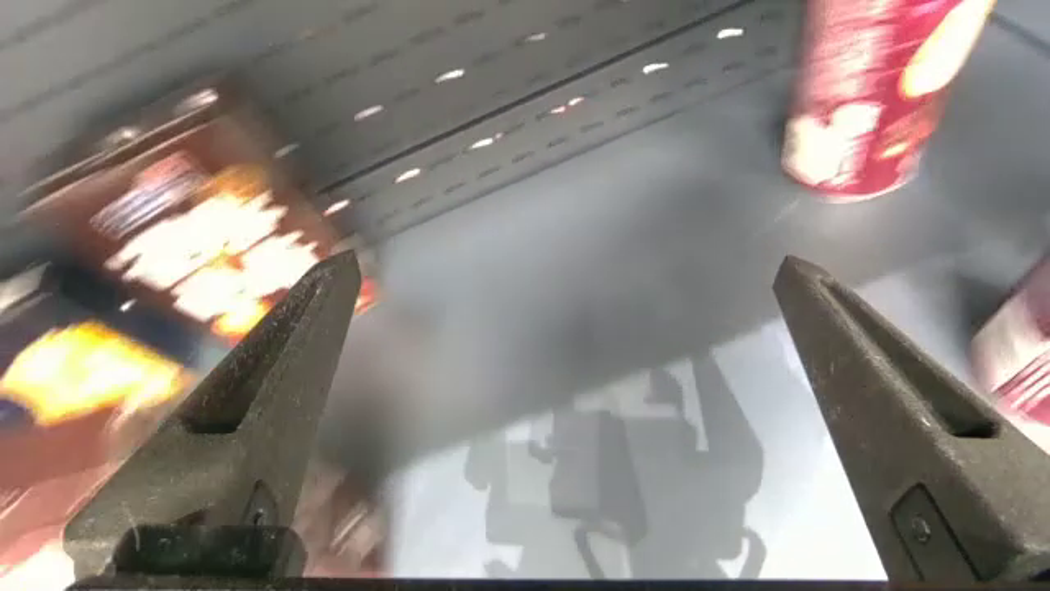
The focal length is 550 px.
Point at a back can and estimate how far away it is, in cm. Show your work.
Pixel: (868, 82)
Edge pixels: (799, 80), (943, 105)
Size in pixels = √((943 − 799)² + (105 − 80)²) = 146 px
Physical size ≈ 6.5 cm
Depth = focal length × physical size / size in pixels = 550 × 6.5 / 146 = 24.5 cm
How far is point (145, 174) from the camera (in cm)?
23.0
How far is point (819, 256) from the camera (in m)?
0.28
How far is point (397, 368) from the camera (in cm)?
30.9
